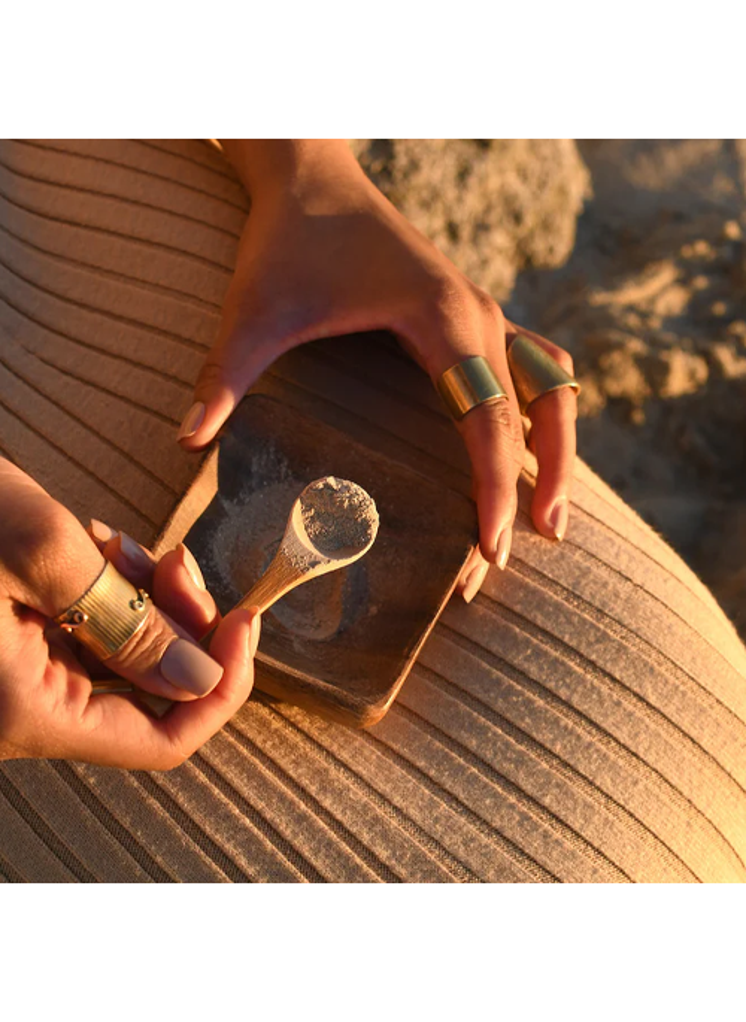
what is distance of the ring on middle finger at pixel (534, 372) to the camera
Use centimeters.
~48.5 cm

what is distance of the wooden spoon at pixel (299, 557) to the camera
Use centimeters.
~43.4 cm

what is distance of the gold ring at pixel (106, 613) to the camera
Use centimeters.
~38.6 cm

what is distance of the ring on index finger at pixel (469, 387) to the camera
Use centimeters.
~45.9 cm

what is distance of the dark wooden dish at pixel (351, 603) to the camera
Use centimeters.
~46.4 cm

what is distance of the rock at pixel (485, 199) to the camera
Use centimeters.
~73.9 cm

